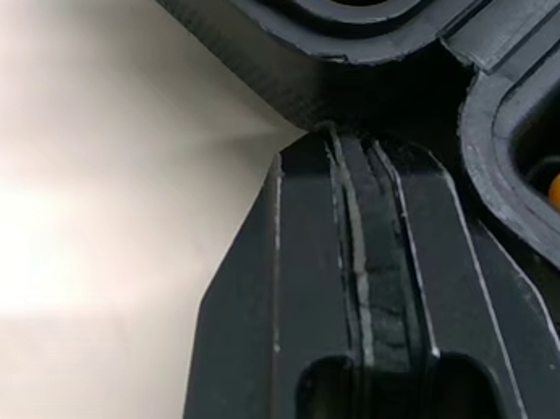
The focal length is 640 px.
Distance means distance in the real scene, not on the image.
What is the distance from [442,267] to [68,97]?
0.090 metres

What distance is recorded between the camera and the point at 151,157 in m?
0.117

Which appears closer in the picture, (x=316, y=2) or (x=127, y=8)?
(x=316, y=2)

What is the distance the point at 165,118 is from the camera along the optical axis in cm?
12.1

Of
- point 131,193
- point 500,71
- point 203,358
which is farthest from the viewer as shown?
point 131,193

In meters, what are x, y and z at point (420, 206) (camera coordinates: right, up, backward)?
(0.015, 0.000, -0.068)

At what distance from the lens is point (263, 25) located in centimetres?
9.2

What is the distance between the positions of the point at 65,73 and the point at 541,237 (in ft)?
0.317

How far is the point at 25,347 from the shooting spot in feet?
0.354

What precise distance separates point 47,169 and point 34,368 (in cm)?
3.5

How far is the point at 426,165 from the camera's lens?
0.076 metres

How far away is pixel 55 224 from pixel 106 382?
30 mm

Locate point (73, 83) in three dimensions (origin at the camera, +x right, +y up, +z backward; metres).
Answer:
(-0.041, 0.025, -0.127)

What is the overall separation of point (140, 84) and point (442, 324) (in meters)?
0.086

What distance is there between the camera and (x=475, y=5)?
0.091m

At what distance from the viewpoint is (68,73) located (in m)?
0.128

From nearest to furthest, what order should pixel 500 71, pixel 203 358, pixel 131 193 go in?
pixel 203 358
pixel 500 71
pixel 131 193

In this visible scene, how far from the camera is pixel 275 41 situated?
92mm

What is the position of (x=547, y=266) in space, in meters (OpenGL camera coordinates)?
(0.031, -0.007, -0.073)

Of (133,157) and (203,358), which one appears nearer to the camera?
(203,358)

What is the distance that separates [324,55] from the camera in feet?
0.287

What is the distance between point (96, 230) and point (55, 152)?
19mm

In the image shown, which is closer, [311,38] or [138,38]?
[311,38]
